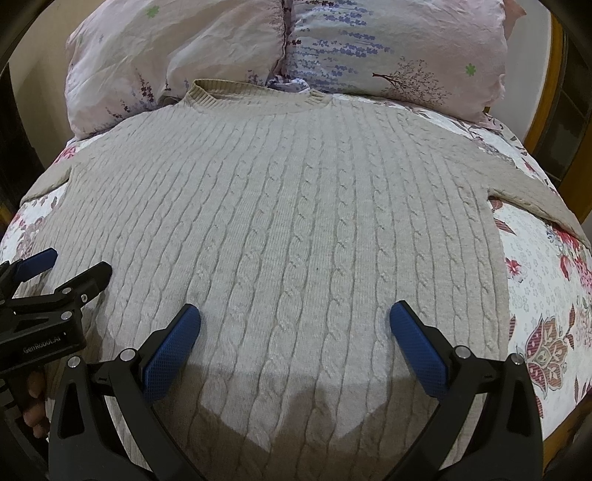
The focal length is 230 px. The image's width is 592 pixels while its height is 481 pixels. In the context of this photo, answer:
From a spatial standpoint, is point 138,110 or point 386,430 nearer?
point 386,430

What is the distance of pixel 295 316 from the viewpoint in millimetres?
118

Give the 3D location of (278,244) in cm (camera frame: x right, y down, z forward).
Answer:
(-1.1, 0.0, 14.3)

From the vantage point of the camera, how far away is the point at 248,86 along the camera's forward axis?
0.29 metres

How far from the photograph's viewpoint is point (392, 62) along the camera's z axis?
0.758ft

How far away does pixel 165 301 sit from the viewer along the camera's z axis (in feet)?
0.40

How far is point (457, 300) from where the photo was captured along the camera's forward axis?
116 millimetres

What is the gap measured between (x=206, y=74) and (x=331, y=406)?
0.42 m

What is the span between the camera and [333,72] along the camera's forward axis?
0.27 metres

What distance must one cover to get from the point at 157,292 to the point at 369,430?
0.15 metres

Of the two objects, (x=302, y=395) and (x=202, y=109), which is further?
(x=202, y=109)

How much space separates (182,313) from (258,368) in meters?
0.05

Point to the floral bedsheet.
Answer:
(543,288)

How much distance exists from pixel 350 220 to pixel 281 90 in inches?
11.18

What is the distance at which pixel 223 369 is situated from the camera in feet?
0.33

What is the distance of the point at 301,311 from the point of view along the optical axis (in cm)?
12.0

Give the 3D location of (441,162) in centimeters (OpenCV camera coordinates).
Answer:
(15.1, -8.5, 19.1)

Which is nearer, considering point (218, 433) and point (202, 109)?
point (218, 433)
